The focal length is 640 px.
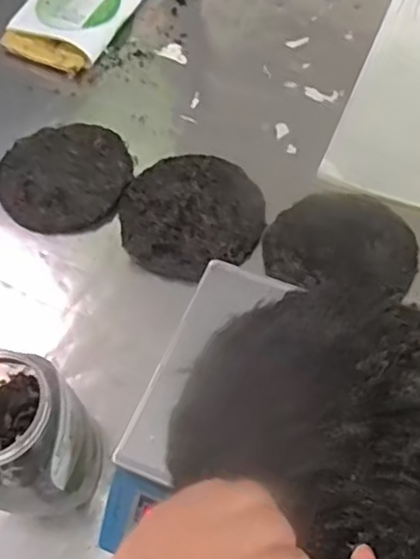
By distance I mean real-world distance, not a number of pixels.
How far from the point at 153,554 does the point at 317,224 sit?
24.13 inches

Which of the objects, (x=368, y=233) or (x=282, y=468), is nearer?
(x=282, y=468)

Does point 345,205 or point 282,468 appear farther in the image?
point 345,205

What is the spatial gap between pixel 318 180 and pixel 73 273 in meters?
0.372

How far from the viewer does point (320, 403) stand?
0.402 metres

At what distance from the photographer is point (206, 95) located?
1.045 meters

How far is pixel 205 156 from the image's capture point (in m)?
0.963

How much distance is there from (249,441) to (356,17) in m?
0.920

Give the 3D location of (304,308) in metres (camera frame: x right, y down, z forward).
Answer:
(0.065, 0.020, 0.436)

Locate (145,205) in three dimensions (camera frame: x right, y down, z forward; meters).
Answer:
(-0.090, -0.103, 0.919)

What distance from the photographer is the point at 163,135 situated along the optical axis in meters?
1.015

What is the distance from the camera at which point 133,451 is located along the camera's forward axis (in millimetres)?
566

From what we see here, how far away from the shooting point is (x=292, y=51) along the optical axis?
1086 mm

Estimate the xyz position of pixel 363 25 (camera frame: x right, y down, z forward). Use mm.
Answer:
(259, -425, 1106)

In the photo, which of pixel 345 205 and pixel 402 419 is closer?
pixel 402 419

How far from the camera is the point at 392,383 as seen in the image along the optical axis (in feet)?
1.282

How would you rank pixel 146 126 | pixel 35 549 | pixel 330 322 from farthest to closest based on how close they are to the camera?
pixel 146 126 > pixel 35 549 > pixel 330 322

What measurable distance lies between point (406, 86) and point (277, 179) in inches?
9.48

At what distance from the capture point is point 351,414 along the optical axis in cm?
39.3

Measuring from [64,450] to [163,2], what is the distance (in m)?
0.861

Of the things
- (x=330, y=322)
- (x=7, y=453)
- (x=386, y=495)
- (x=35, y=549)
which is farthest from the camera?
(x=35, y=549)

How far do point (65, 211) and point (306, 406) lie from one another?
2.025ft

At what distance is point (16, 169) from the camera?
974mm
